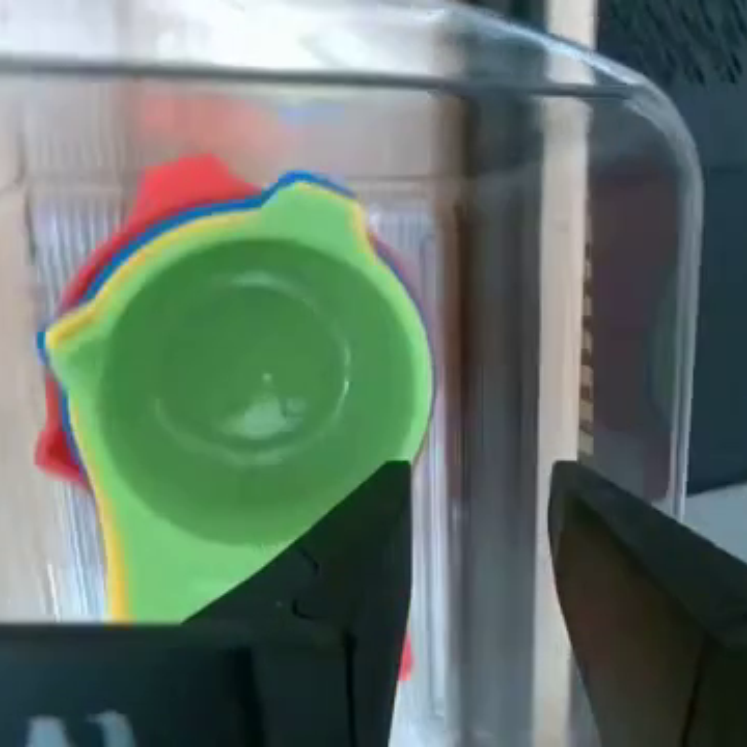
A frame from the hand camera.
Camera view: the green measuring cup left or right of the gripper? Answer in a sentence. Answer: To reach the green measuring cup, the hand has to go left.
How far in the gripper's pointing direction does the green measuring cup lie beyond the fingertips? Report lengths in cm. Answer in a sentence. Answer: The approach-axis offset between the TCP and the green measuring cup is 4.4 centimetres.
